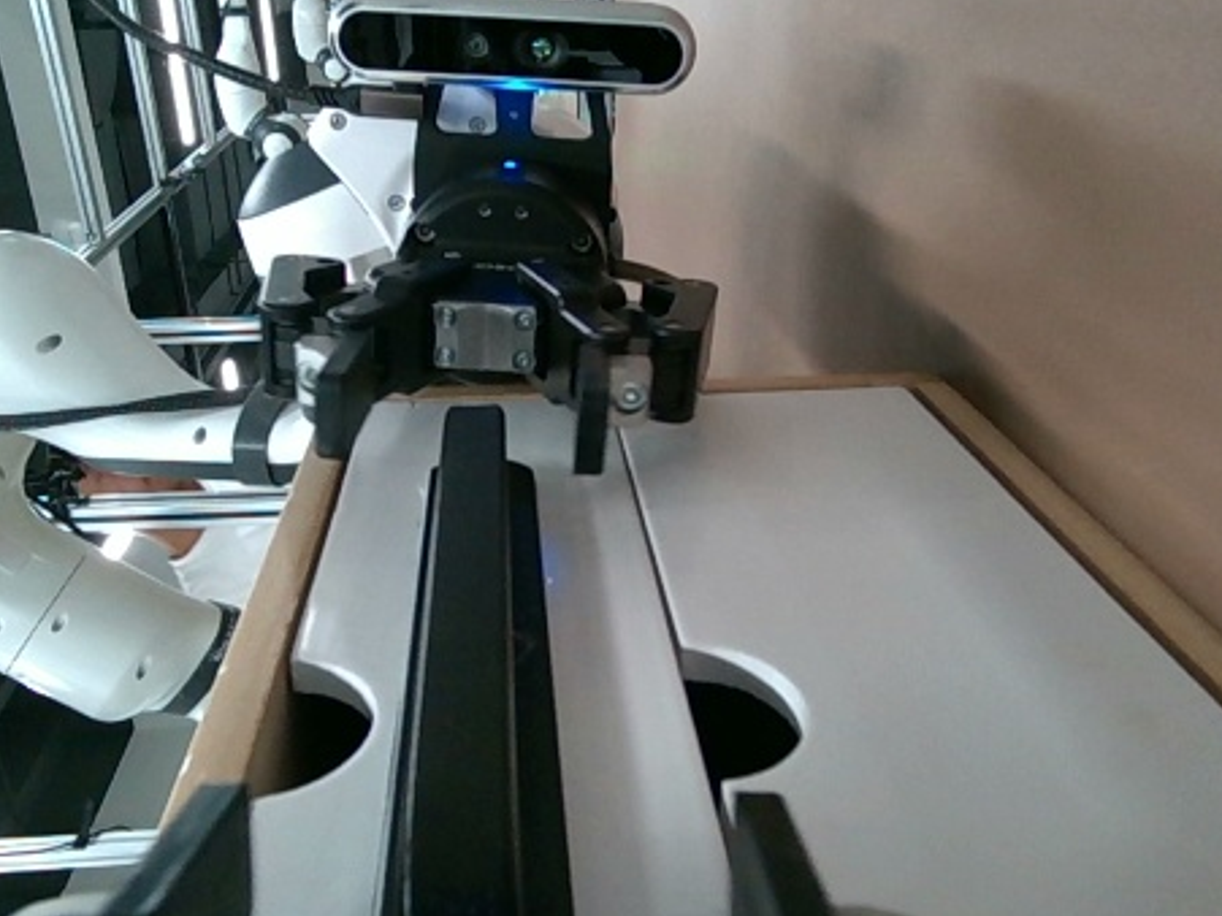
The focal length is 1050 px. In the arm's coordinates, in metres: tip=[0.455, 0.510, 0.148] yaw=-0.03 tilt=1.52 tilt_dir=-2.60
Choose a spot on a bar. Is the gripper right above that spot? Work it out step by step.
Bar: pixel (472, 716)
Spot straight below the gripper: (597, 823)
Offset right in the image ≈ -0.009 m
Offset up in the image ≈ 0.019 m
Image right, in the arm's axes = (cos(yaw), sin(yaw)) = (cos(-0.03), sin(-0.03)) = (1.000, -0.030)
Image up, in the arm's axes = (-sin(yaw), cos(yaw)) = (0.030, 1.000)
Move = offset right × image right + offset up × image up = -0.009 × (1.000, -0.030) + 0.019 × (0.030, 1.000) = (-0.008, 0.019) m
New position = tip + move = (0.455, 0.510) + (-0.008, 0.019) = (0.447, 0.529) m
Length of the move = √((-0.008)² + 0.019²) = 0.021 m
Lined up (within 0.02 m)? 0.021 ≥ 0.02, so no
